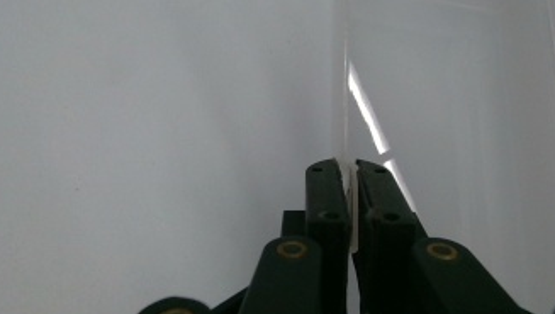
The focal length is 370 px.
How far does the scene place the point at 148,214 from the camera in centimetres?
12.3

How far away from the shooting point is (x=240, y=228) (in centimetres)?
12.5

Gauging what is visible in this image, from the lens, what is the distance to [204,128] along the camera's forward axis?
5.20 inches

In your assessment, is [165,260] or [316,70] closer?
[165,260]

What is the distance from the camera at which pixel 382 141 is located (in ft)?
0.353

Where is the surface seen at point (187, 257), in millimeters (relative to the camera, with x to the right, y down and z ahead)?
(-29, 32, 120)

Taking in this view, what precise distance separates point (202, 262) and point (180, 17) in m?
0.090

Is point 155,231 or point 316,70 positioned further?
point 316,70

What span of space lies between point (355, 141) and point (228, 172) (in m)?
0.046

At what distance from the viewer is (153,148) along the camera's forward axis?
12.8cm

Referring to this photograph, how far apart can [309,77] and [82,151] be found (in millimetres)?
83

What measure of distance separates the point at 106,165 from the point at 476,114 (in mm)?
121

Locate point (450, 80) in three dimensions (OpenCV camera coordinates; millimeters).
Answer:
(55, -24, 114)

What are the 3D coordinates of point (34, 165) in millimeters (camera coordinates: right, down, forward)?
(-77, 3, 123)

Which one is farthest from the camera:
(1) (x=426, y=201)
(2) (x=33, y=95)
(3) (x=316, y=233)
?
(2) (x=33, y=95)

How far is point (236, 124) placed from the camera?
0.439 feet

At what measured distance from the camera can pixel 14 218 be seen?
118 millimetres

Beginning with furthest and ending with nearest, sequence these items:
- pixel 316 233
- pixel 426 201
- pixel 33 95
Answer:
pixel 33 95 > pixel 426 201 > pixel 316 233

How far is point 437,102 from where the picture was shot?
4.37 inches

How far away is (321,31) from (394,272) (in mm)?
107

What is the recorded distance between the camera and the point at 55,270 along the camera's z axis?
0.116 m

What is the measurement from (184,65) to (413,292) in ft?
0.359

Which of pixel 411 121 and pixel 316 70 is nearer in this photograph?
pixel 411 121
